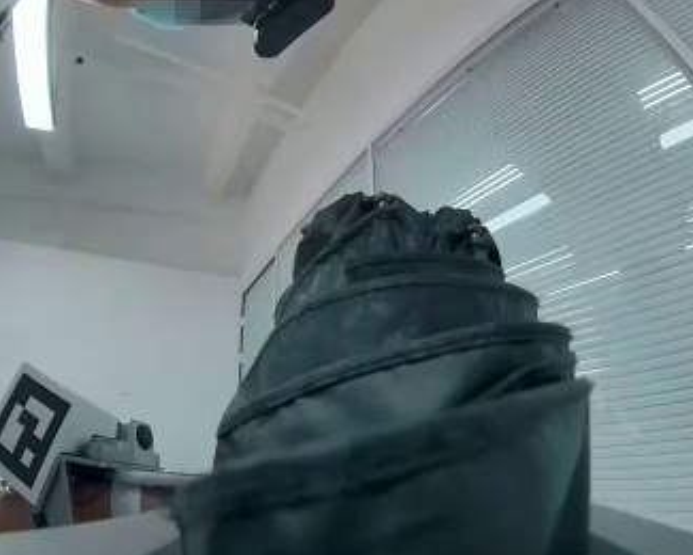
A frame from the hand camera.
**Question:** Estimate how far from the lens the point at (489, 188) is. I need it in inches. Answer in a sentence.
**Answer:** The camera is separated from the point at (489, 188) by 41.4 inches.

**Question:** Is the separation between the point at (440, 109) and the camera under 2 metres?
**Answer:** yes

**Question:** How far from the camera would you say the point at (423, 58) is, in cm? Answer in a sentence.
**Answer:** Seen from the camera, the point at (423, 58) lies at a depth of 151.9 centimetres.

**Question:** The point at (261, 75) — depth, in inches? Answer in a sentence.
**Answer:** From the viewpoint of this photo, the point at (261, 75) is 99.6 inches away.

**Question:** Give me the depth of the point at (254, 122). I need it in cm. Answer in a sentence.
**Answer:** Relative to the camera, the point at (254, 122) sits at a depth of 293.9 centimetres.

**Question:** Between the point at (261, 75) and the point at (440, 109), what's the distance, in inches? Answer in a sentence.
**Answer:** The distance from the point at (261, 75) to the point at (440, 109) is 72.8 inches.

